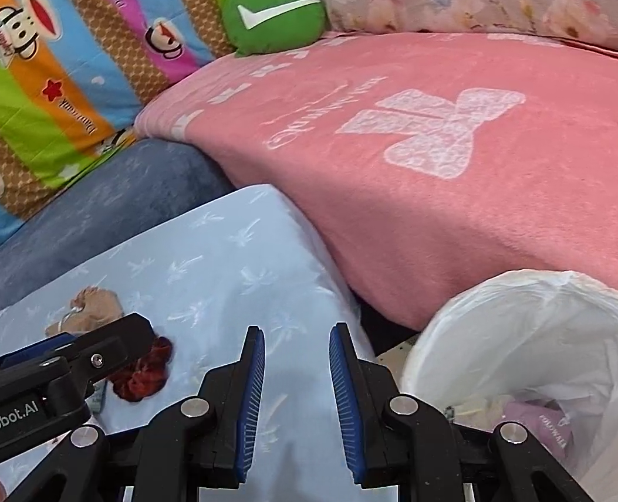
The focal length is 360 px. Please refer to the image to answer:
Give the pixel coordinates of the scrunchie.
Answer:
(143, 376)

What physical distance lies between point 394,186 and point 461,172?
0.259 feet

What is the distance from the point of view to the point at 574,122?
14.92 inches

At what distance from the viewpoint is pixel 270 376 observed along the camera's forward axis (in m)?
0.309

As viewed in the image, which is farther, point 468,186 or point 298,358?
point 468,186

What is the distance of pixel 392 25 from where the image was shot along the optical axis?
0.950 metres

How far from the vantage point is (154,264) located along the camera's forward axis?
481 millimetres

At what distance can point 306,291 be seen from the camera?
0.372m

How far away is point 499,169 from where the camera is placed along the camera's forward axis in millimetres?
361

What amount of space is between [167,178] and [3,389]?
765mm

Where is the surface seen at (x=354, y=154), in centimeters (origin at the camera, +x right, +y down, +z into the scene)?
(5.8, -12.3, 45.2)

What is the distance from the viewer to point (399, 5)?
34.07 inches

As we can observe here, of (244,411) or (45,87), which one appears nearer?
(244,411)

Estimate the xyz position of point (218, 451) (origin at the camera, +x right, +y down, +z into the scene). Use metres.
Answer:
(-0.020, 0.044, 0.070)

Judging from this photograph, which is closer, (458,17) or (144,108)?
(458,17)

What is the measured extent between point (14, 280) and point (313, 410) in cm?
72.6

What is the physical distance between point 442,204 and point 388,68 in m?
0.467

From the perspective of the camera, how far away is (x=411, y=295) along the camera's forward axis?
0.456m

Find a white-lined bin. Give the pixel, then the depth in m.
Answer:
[557,303], 0.275 m
